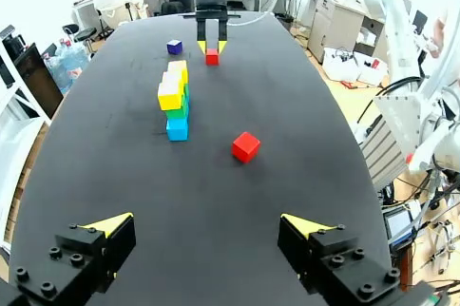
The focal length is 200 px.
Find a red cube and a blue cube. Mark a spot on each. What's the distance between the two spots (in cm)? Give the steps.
Red cube: at (246, 146), depth ≈ 29.1 cm
Blue cube: at (174, 47), depth ≈ 49.1 cm
Gap in the image plane ≈ 30.3 cm
Depth gap = 49.1 − 29.1 = 20.0 cm
Straight-line distance = √(gap in the image plane² + depth gap²) = √(30.3² + 20.0²) = 36.3 cm
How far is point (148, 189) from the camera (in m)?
0.287
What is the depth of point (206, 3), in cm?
33.7
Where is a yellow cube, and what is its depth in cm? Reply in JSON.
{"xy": [170, 97], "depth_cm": 28.0}
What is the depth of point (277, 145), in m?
0.322
